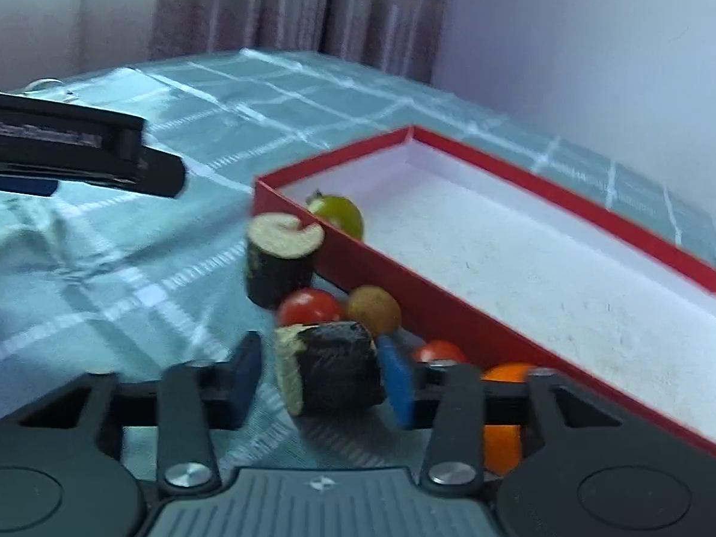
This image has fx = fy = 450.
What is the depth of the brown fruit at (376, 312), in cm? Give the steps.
Actual size ≈ 2.6 cm
Edges: (350, 292), (398, 329)
Size in the image = sqrt((398 - 350)^2 + (329 - 292)^2) = 61 px
Depth = focal length * actual size / size in the image = 450 * 2.6 / 61 = 19.2 cm
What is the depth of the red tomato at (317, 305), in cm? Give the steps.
Actual size ≈ 2.6 cm
Edges: (278, 308), (340, 304)
Size in the image = sqrt((340 - 278)^2 + (308 - 304)^2) = 62 px
Depth = focal length * actual size / size in the image = 450 * 2.6 / 62 = 18.9 cm
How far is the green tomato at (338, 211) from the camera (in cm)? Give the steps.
Actual size ≈ 3.3 cm
Edges: (311, 195), (363, 226)
Size in the image = sqrt((363 - 311)^2 + (226 - 195)^2) = 61 px
Depth = focal length * actual size / size in the image = 450 * 3.3 / 61 = 24.3 cm
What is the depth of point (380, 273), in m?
0.203
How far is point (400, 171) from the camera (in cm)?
36.2
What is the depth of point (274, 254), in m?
0.194
